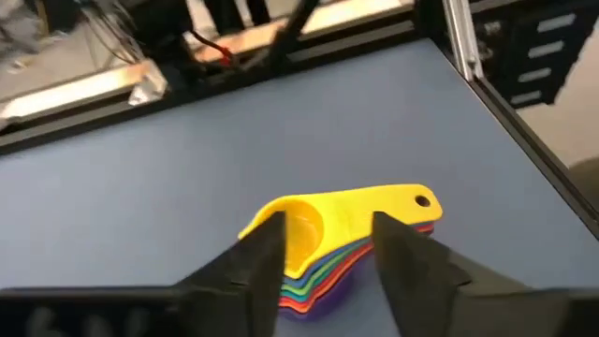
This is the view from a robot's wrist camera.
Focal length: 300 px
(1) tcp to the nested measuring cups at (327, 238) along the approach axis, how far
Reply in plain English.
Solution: The nested measuring cups at (327, 238) is 6.7 centimeters ahead.
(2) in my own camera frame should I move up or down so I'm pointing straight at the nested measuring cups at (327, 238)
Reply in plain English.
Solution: Shift down, then it points at the nested measuring cups at (327, 238).
